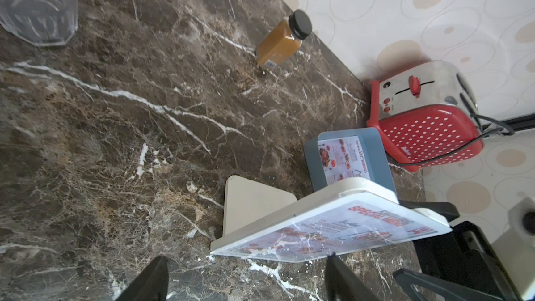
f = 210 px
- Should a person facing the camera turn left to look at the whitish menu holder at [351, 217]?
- Yes.
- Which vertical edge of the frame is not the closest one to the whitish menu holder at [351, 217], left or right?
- Left.
